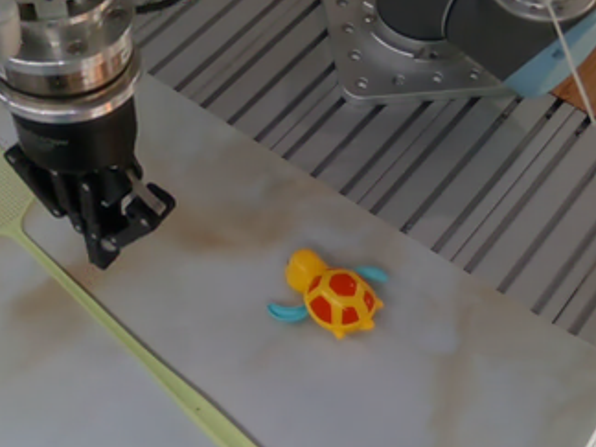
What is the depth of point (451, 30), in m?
0.923
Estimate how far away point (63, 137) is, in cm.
48.9
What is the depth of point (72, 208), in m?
0.574
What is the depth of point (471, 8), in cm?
89.1
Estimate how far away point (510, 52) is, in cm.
87.5
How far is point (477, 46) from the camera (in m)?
0.907
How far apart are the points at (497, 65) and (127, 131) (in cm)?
53.0
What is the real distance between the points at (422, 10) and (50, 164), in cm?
58.1
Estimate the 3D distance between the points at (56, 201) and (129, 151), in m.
0.093
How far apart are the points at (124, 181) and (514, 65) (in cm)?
52.4
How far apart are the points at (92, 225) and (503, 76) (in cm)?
52.8
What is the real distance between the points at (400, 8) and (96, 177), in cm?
56.2
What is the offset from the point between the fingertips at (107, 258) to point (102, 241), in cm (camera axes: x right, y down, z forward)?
0.3, -1.0, -4.0
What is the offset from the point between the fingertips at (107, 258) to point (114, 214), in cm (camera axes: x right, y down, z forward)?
1.2, -2.9, -4.0
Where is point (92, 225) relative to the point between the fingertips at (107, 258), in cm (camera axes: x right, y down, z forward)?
-0.2, -2.1, -5.0
